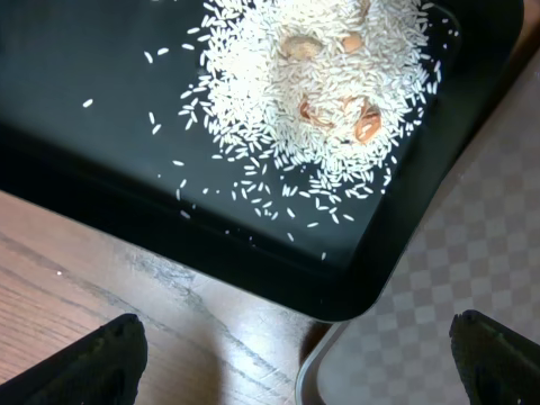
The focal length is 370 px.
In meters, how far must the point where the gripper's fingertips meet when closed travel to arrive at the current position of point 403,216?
0.122

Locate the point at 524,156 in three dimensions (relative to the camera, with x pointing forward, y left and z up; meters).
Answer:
(0.203, -0.150, 0.027)

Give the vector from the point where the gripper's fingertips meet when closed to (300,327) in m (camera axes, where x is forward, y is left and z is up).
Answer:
(0.144, -0.015, -0.048)

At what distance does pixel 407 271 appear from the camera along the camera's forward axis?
222 mm

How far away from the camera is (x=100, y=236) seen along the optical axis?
9.05 inches

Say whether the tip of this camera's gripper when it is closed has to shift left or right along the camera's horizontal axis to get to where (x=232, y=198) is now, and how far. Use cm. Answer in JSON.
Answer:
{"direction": "left", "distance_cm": 2.8}

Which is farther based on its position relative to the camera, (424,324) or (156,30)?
(424,324)

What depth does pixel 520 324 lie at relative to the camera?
0.226 m

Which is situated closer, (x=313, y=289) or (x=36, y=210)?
(x=313, y=289)

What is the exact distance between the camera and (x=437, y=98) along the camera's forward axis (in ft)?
0.651

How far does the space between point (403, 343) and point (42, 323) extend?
0.773ft

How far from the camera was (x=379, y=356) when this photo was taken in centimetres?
23.5

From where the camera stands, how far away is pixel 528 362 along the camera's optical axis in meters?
0.062

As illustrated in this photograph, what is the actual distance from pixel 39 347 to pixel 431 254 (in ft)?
0.856

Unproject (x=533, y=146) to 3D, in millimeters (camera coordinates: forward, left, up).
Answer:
(202, -155, 33)

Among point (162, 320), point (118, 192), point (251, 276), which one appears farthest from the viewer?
point (162, 320)

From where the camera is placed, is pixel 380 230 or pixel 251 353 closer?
pixel 380 230

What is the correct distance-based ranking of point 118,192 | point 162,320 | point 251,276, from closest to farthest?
point 251,276
point 118,192
point 162,320

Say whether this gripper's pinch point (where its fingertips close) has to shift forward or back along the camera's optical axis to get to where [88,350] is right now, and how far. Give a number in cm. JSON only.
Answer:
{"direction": "back", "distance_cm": 1.8}

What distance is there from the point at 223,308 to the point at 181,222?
0.064 m

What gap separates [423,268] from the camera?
0.724 ft

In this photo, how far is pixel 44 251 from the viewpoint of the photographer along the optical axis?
0.234m

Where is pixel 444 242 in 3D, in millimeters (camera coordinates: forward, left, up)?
(217, -108, -25)

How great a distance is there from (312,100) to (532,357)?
0.160 meters

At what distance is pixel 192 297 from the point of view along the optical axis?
23.7 cm

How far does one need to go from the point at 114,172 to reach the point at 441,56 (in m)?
0.196

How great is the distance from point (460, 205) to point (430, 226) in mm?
22
